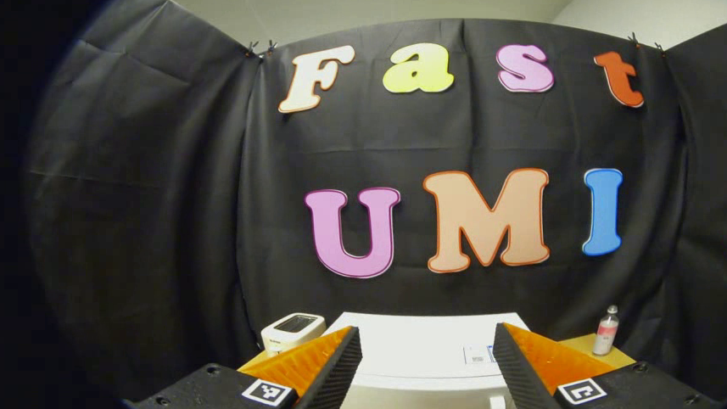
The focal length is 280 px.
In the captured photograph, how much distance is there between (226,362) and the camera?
70.0cm

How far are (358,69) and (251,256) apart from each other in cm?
80.8

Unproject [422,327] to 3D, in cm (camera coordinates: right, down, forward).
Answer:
(10.4, 27.4, 47.1)

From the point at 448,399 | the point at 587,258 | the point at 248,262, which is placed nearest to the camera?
the point at 448,399

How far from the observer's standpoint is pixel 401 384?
0.952 feet

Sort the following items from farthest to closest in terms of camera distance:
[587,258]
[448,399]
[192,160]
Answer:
[192,160] > [587,258] > [448,399]

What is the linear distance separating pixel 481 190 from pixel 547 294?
394 mm

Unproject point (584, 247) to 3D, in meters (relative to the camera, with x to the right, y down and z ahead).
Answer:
(0.603, 0.140, 0.562)

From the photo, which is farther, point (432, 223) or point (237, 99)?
point (237, 99)

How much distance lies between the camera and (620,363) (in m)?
0.346

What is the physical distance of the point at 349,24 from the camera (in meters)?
1.544

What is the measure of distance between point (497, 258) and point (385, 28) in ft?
3.360

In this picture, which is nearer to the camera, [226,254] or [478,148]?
[478,148]

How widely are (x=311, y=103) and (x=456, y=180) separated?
581mm

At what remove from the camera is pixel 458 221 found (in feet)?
2.181

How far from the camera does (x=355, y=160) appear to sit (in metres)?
0.793

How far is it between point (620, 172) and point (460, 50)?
69.6 centimetres

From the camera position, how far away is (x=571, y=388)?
0.049 metres

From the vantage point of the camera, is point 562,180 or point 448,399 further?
point 562,180

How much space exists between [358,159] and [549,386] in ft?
2.523

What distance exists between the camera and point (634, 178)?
51.4 centimetres

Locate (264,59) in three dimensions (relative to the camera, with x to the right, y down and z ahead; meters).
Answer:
(-0.487, -0.717, 1.003)

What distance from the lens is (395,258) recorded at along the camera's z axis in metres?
0.716
